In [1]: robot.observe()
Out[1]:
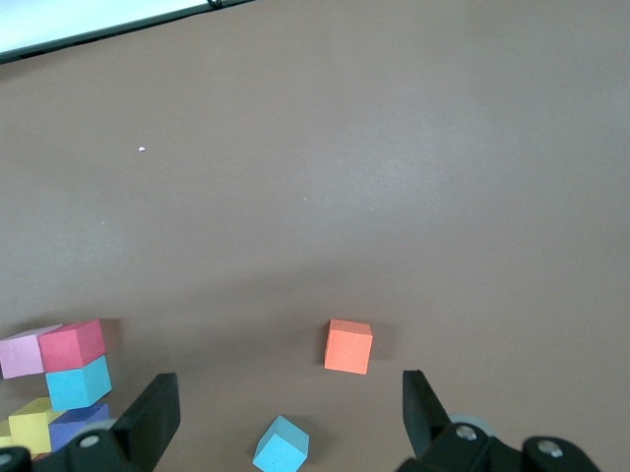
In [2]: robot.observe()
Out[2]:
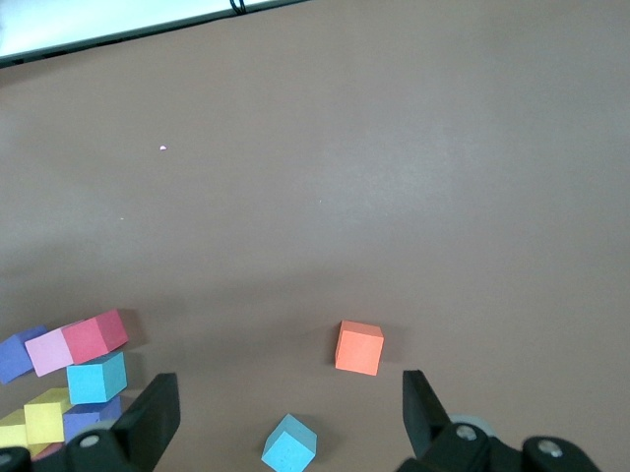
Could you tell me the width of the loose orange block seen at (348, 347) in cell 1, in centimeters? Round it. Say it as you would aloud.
Seven centimetres.
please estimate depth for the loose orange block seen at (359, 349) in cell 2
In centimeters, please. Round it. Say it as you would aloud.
Fifty-six centimetres.
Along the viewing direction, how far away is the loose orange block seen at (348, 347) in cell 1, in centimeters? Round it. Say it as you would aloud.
Fifty-five centimetres.
